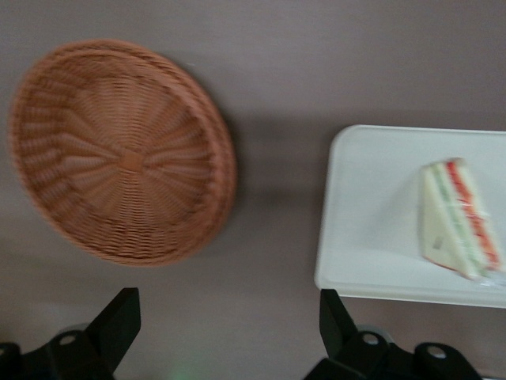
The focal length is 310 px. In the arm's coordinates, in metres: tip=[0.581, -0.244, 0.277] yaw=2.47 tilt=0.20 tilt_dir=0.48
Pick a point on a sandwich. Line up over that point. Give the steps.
Sandwich: pixel (458, 222)
Where the gripper would land: (261, 163)
Error right in the image ≈ 0.239 m
Error up in the image ≈ -0.055 m
Image right, in the arm's axes = (cos(yaw), sin(yaw)) = (cos(2.47), sin(2.47)) = (-0.783, 0.622)
Image up, in the arm's axes = (-sin(yaw), cos(yaw)) = (-0.622, -0.783)
Move = error right × image right + error up × image up = 0.239 × (-0.783, 0.622) + (-0.055) × (-0.622, -0.783) = (-0.153, 0.192) m
Goal = tip + move = (0.581, -0.244) + (-0.153, 0.192) = (0.428, -0.052) m
Distance to move = √((-0.153)² + 0.192²) = 0.246 m
Already lined up (within 0.02 m)? 0.246 ≥ 0.02, so no
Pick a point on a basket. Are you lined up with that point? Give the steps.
Basket: pixel (119, 151)
Where the gripper would land: (261, 163)
Error right in the image ≈ -0.194 m
Error up in the image ≈ 0.018 m
Image right, in the arm's axes = (cos(yaw), sin(yaw)) = (cos(2.47), sin(2.47)) = (-0.783, 0.622)
Image up, in the arm's axes = (-sin(yaw), cos(yaw)) = (-0.622, -0.783)
Move = error right × image right + error up × image up = -0.194 × (-0.783, 0.622) + 0.018 × (-0.622, -0.783) = (0.141, -0.135) m
Goal = tip + move = (0.581, -0.244) + (0.141, -0.135) = (0.722, -0.379) m
Distance to move = √(0.141² + (-0.135)²) = 0.195 m
Lined up (within 0.02 m)? 0.195 ≥ 0.02, so no
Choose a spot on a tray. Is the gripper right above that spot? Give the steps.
Tray: pixel (371, 206)
Where the gripper would land: (261, 163)
Error right in the image ≈ 0.156 m
Error up in the image ≈ -0.061 m
Image right, in the arm's axes = (cos(yaw), sin(yaw)) = (cos(2.47), sin(2.47)) = (-0.783, 0.622)
Image up, in the arm's axes = (-sin(yaw), cos(yaw)) = (-0.622, -0.783)
Move = error right × image right + error up × image up = 0.156 × (-0.783, 0.622) + (-0.061) × (-0.622, -0.783) = (-0.084, 0.145) m
Goal = tip + move = (0.581, -0.244) + (-0.084, 0.145) = (0.497, -0.099) m
Distance to move = √((-0.084)² + 0.145²) = 0.168 m
Lined up (within 0.02 m)? 0.168 ≥ 0.02, so no
